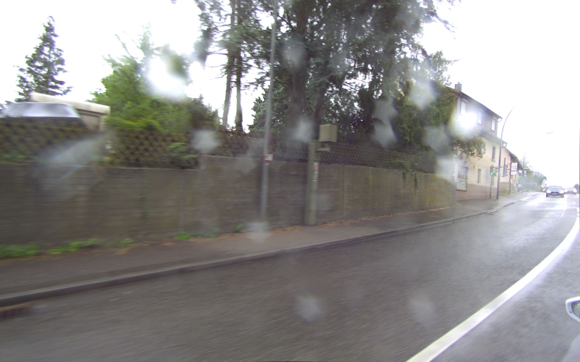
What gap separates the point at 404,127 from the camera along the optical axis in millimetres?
14853

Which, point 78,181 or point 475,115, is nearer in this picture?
point 78,181

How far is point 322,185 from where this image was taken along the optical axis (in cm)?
1037

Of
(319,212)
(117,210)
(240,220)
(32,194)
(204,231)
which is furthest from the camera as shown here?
(319,212)

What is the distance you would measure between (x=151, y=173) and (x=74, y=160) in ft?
4.56

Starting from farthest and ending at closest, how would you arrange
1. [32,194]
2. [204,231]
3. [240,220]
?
[240,220]
[204,231]
[32,194]

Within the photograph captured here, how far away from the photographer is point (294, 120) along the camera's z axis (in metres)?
12.2

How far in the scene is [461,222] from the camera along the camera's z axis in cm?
1158

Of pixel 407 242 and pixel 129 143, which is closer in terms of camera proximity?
pixel 129 143

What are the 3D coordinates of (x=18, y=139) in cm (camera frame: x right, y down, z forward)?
(-503, -78, 546)

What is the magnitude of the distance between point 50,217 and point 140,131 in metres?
2.27

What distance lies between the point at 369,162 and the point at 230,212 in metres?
7.01

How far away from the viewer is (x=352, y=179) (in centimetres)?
1156

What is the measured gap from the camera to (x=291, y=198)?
9402mm

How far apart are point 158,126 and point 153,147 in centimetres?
50

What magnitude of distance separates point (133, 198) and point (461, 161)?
1029 inches

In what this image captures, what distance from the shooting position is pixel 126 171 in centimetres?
633

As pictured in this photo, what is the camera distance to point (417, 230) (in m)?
9.65

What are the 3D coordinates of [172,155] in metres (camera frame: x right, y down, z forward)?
(-2.82, -0.63, 7.02)

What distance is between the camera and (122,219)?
20.5 feet

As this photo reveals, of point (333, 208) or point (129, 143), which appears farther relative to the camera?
point (333, 208)

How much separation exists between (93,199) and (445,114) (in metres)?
18.5

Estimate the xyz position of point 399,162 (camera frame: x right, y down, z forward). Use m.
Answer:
(5.11, -0.95, 14.21)
